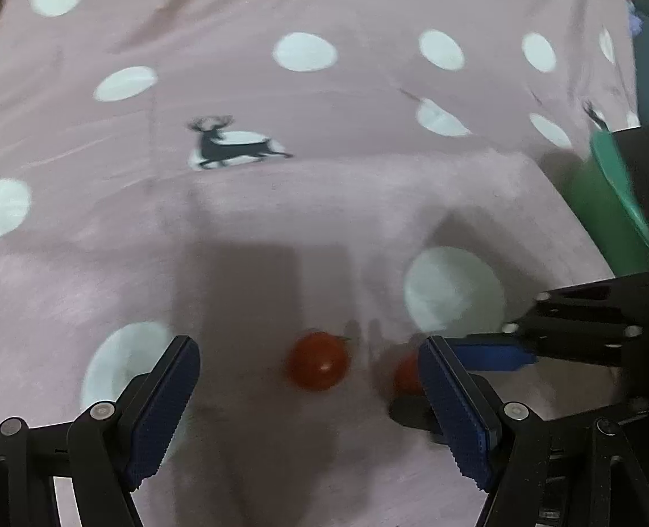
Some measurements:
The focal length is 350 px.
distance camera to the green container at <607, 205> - 19.7 centimetres
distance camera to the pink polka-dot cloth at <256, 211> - 19.4 centimetres
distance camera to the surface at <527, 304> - 20.3 centimetres
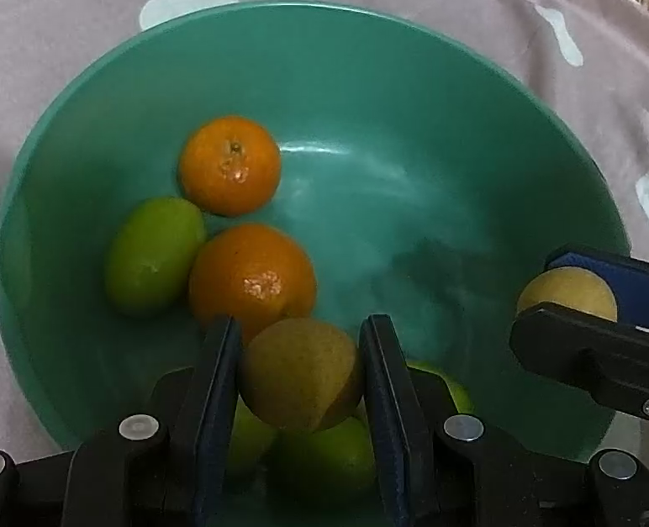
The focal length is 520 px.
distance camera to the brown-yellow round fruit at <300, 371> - 10.5 centimetres
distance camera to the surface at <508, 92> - 19.4 centimetres
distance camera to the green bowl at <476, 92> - 20.4 centimetres
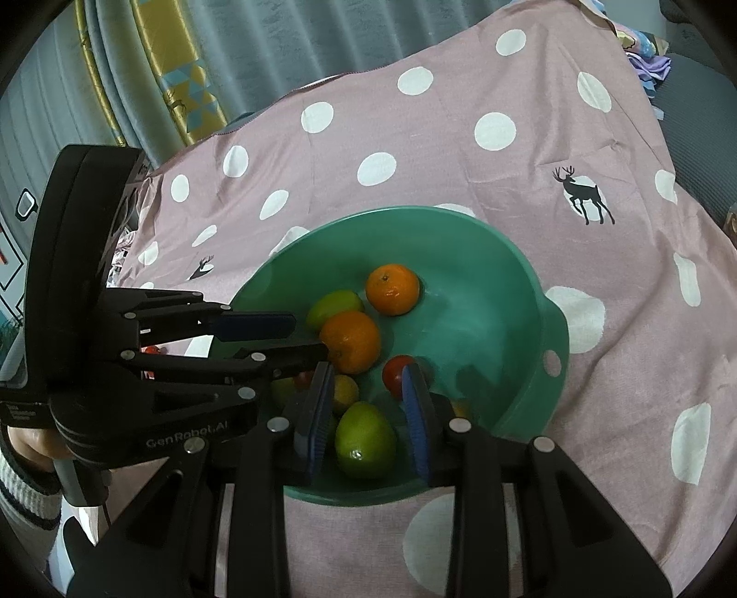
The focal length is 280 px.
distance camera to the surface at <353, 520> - 13.3 centimetres
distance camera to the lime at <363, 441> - 14.3 centimetres
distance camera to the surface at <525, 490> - 5.4 centimetres
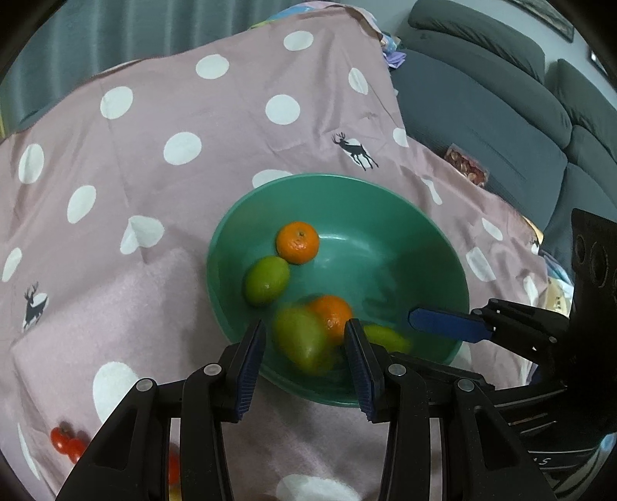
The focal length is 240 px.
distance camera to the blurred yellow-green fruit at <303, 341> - 14.4 centimetres
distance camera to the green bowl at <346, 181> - 22.7 centimetres
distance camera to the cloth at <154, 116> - 29.5 centimetres
